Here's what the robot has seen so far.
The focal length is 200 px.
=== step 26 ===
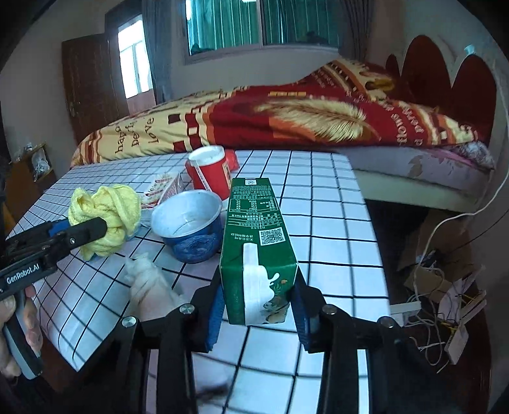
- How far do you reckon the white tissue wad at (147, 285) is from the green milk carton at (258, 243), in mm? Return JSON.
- {"result_mm": 122}
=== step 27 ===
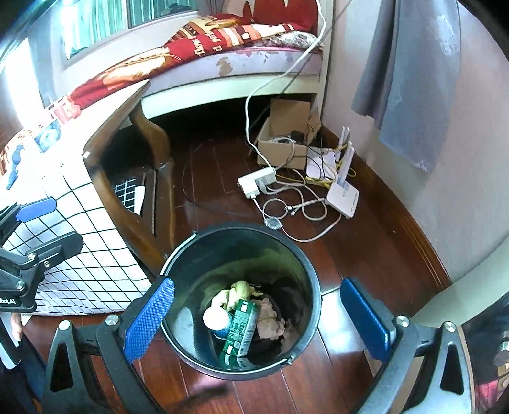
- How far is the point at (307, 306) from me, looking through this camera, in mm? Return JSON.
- {"result_mm": 266}
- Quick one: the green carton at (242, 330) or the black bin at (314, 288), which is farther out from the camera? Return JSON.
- {"result": "green carton"}
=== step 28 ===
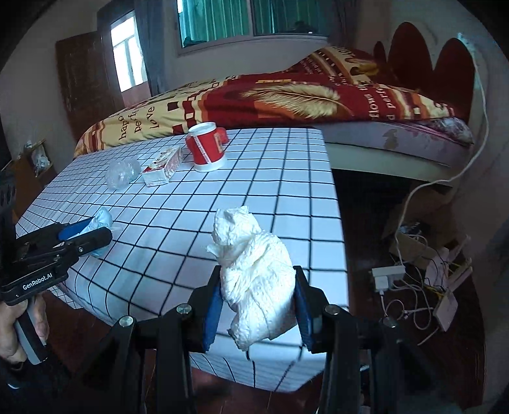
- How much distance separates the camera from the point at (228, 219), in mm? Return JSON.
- {"result_mm": 120}
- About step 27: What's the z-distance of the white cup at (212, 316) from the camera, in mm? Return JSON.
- {"result_mm": 359}
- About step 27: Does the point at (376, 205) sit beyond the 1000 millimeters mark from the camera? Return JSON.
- {"result": false}
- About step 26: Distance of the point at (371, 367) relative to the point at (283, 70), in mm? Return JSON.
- {"result_mm": 2007}
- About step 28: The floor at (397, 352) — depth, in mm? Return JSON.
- {"result_mm": 41}
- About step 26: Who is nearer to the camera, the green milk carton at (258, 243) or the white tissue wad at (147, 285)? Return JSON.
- {"result": "green milk carton"}
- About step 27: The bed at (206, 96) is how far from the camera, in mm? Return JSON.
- {"result_mm": 680}
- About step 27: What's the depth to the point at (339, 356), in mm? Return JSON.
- {"result_mm": 351}
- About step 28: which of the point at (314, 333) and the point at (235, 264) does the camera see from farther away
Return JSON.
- {"result": "point at (235, 264)"}
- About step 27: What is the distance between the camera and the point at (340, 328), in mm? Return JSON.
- {"result_mm": 400}
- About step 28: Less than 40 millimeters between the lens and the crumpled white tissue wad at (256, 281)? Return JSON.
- {"result": false}
